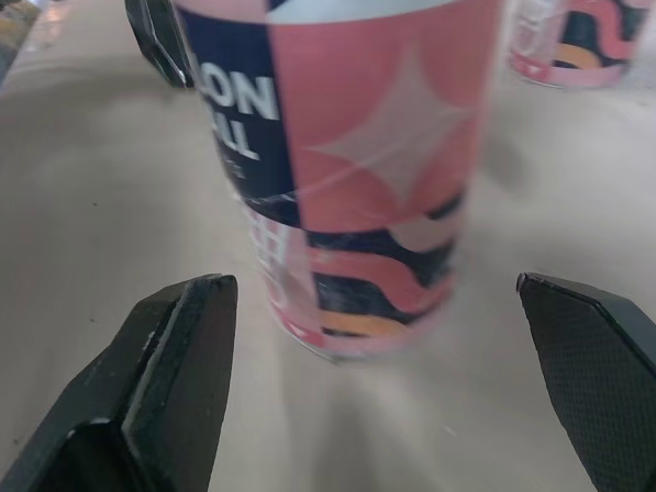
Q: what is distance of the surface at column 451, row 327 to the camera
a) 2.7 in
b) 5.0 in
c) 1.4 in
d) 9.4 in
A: b
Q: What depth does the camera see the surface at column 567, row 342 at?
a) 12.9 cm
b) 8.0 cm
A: b
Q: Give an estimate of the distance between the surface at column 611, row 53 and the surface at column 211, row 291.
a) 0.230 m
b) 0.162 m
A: a
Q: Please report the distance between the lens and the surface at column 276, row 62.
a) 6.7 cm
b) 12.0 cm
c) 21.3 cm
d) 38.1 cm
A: a
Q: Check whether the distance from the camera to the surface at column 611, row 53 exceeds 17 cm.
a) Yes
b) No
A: a
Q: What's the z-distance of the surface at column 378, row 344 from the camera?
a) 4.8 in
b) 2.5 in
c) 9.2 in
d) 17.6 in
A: a
